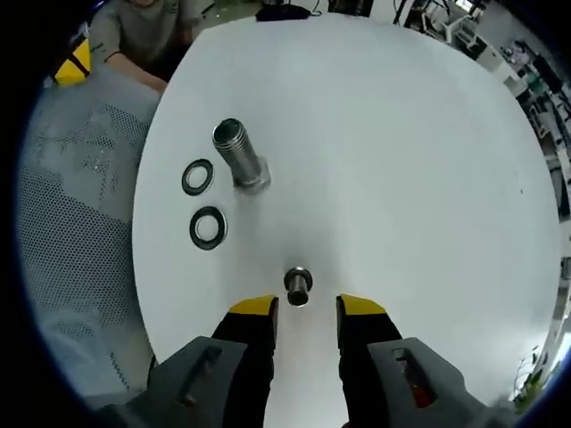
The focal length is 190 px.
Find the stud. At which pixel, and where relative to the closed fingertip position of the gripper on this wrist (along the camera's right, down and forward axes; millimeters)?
(240, 153), offset (-44, -89, -29)

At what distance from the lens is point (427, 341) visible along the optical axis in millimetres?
122

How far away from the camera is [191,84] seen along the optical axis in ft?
0.604

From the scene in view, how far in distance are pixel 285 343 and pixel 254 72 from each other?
0.950 ft

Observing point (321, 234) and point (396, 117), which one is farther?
point (396, 117)

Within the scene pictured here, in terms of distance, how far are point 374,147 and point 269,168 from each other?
98mm

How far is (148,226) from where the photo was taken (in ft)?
0.472

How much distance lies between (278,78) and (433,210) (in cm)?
22.1

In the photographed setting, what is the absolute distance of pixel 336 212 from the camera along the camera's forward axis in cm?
14.7

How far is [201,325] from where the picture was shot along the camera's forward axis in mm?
127

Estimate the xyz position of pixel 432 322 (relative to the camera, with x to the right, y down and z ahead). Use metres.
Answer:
(0.129, 0.105, 0.127)

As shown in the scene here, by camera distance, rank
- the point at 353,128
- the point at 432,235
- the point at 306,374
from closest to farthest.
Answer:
the point at 306,374 < the point at 432,235 < the point at 353,128

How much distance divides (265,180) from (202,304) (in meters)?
0.117

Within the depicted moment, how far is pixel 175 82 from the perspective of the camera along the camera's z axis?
189mm

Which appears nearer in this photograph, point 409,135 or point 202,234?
point 202,234

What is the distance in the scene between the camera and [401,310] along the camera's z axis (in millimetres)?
130

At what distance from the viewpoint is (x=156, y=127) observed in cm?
17.0

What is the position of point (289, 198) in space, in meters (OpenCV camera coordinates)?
(-0.008, -0.012, 0.149)
